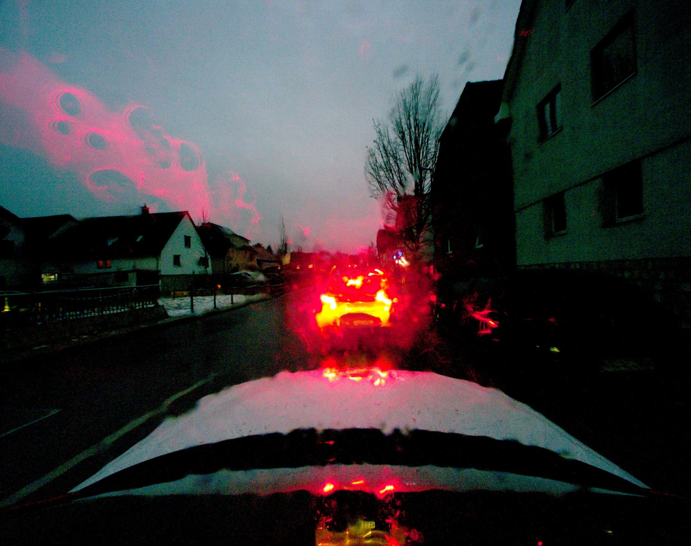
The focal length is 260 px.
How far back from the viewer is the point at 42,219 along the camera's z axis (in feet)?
103

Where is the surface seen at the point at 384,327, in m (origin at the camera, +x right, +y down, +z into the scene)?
(0.80, 1.31, 6.08)

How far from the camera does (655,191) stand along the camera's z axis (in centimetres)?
478

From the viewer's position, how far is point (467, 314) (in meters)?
4.27

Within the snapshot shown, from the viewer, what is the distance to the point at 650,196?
4.88m

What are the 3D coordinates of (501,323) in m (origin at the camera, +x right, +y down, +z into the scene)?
(1.88, 0.63, 3.21)

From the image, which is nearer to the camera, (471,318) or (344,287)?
(471,318)

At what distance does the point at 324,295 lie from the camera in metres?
6.25

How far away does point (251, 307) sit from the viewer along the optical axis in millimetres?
11680

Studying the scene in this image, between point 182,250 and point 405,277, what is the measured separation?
85.8 feet

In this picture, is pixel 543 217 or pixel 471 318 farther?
pixel 543 217

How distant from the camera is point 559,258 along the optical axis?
7.29 metres

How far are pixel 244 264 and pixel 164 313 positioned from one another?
151ft

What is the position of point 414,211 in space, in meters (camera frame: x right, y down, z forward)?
(2.38, -2.20, 9.66)

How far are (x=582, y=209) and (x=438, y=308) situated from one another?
14.8ft

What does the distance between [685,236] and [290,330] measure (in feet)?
26.4

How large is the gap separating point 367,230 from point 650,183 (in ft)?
17.7

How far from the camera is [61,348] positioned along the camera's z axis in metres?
5.24

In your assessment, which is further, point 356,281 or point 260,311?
point 260,311

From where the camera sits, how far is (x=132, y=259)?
27.7m

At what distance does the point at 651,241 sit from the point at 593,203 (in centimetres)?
157

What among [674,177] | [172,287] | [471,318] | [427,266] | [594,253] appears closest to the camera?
[471,318]

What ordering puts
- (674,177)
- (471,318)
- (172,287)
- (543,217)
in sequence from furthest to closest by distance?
(172,287) > (543,217) > (674,177) > (471,318)
